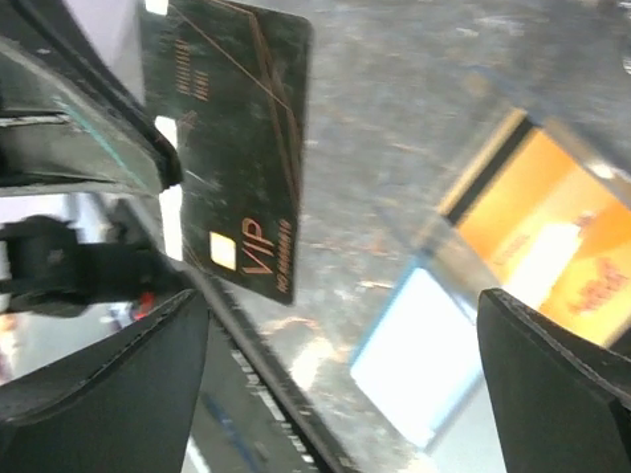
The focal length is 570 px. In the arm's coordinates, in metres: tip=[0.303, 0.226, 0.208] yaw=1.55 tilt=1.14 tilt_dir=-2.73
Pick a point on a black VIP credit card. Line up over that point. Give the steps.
Black VIP credit card: pixel (239, 162)
Where the gripper would land: (605, 290)
Offset right in the picture ≈ -0.034 m
Offset up in the picture ≈ 0.040 m
Picture right, in the arm's axes = (cos(yaw), sin(yaw)) = (cos(1.55), sin(1.55)) = (0.021, 1.000)
Picture up, in the arm's axes = (-sin(yaw), cos(yaw)) = (-1.000, 0.021)
Move = offset right · picture right + offset up · picture up = -0.034 · (0.021, 1.000) + 0.040 · (-1.000, 0.021) = (-0.041, -0.033) m
New position = tip + move = (0.303, 0.226) + (-0.041, -0.033) = (0.262, 0.193) m
Distance to move = √((-0.041)² + (-0.033)²) = 0.053 m
Lined up already (within 0.02 m)? 0.053 ≥ 0.02, so no
